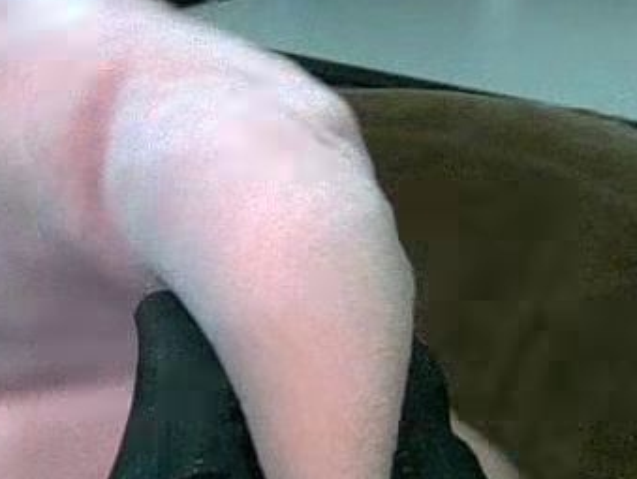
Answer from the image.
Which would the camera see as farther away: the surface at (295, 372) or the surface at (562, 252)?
The surface at (562, 252).
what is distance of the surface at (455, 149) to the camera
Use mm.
568 mm.
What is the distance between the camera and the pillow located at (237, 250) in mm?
66 mm.
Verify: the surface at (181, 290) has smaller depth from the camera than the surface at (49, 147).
Yes.
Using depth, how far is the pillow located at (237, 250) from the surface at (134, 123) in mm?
30 mm.
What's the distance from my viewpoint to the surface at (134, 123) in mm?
88 mm.
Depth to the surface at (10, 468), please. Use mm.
107 mm.
